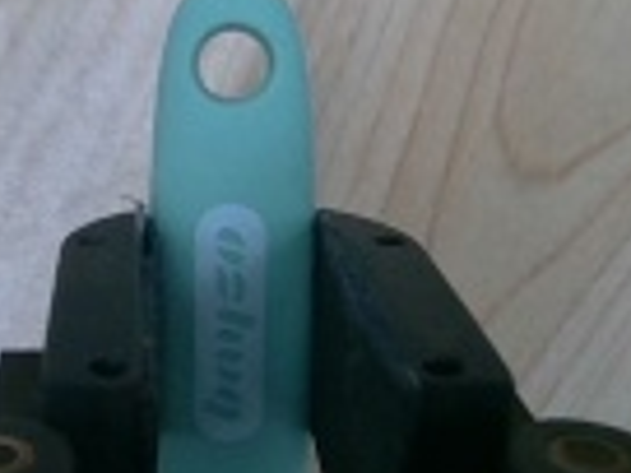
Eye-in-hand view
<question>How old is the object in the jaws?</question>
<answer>Can't tell from the photo</answer>
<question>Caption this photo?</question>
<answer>Gripper holding a teal handle</answer>
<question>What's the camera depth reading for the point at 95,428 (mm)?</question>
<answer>The point at 95,428 sits about 73 millimetres away.</answer>
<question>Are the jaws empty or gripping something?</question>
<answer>Gripping something</answer>
